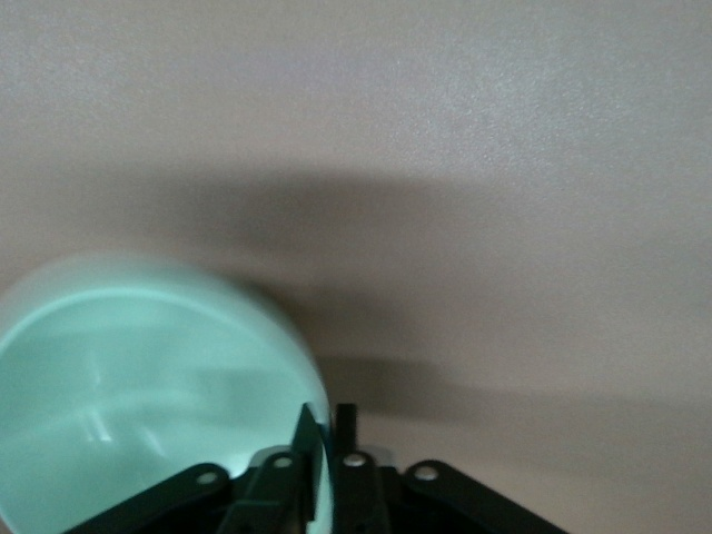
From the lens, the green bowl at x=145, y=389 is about nineteen centimetres away.
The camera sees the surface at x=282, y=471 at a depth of eleven centimetres.
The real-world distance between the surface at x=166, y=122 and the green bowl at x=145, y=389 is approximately twelve centimetres.
